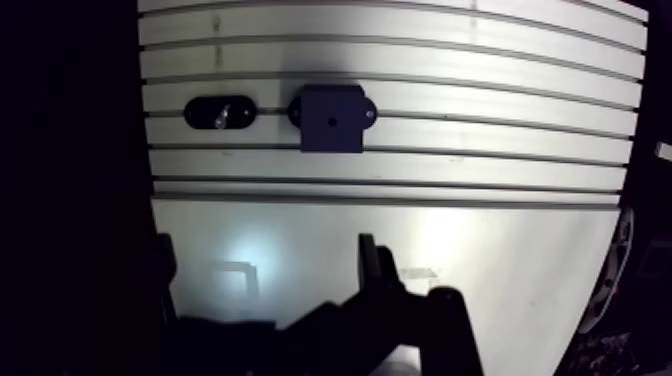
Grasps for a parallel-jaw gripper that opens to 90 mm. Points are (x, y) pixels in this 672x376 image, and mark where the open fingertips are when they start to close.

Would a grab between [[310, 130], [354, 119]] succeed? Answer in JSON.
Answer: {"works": false, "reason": "too_narrow"}

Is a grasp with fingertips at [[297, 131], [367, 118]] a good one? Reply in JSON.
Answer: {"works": true}

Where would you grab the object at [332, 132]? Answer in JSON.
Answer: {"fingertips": [[296, 116], [369, 117]]}

